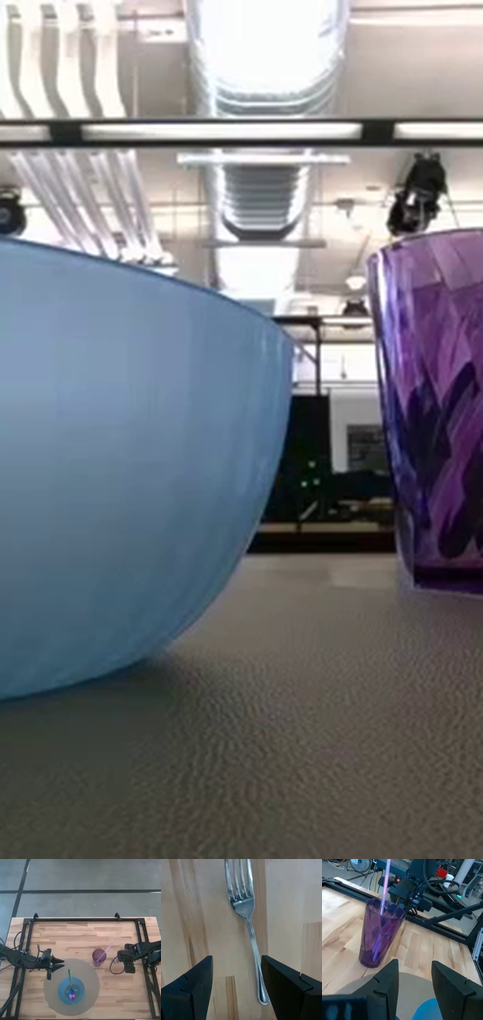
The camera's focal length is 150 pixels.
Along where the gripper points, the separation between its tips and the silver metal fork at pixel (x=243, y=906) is 68 mm.
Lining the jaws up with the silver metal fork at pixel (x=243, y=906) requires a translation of 8 mm to the right and 32 mm up.
